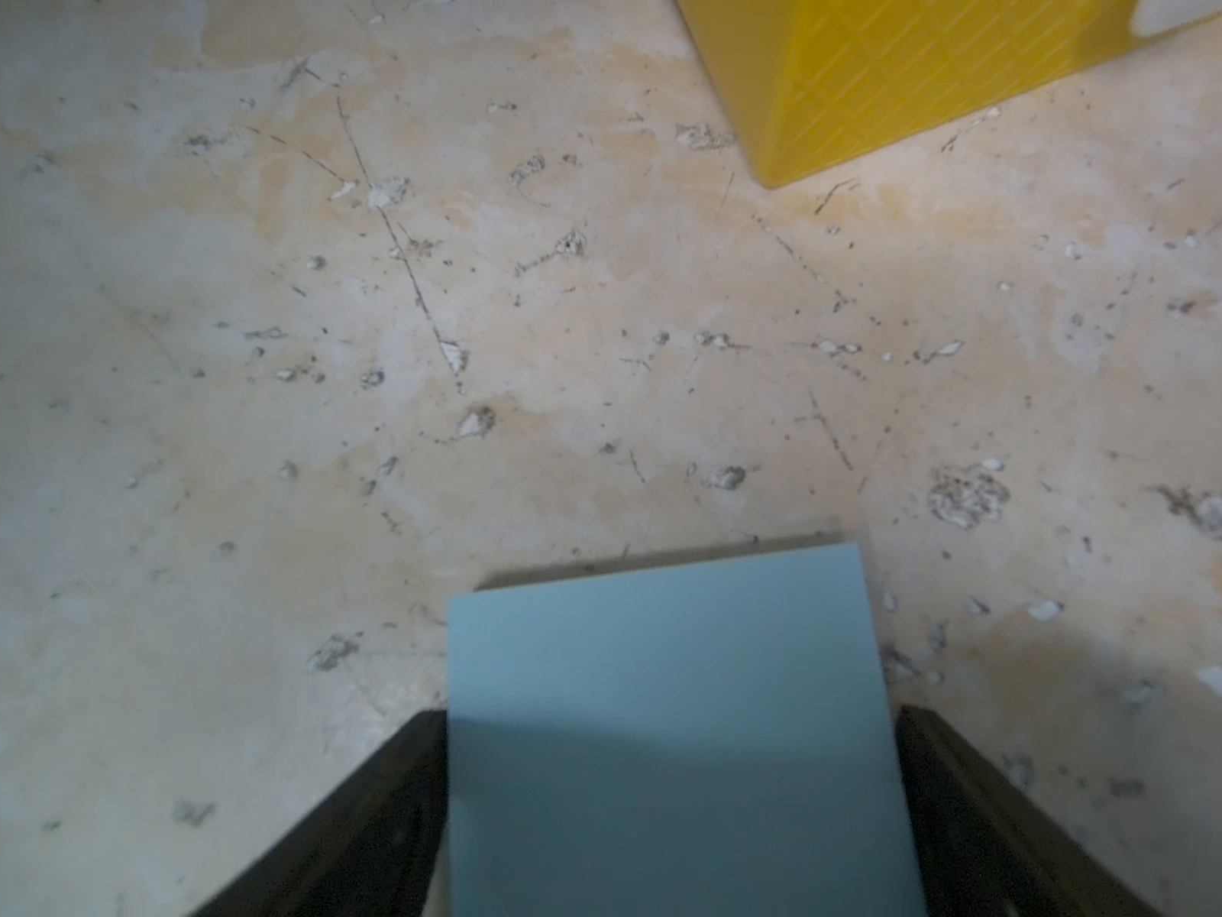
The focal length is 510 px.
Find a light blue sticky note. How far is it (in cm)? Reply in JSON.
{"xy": [674, 772], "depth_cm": 8.5}
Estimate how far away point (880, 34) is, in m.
0.091
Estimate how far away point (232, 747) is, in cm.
9.5
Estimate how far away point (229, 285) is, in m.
0.115
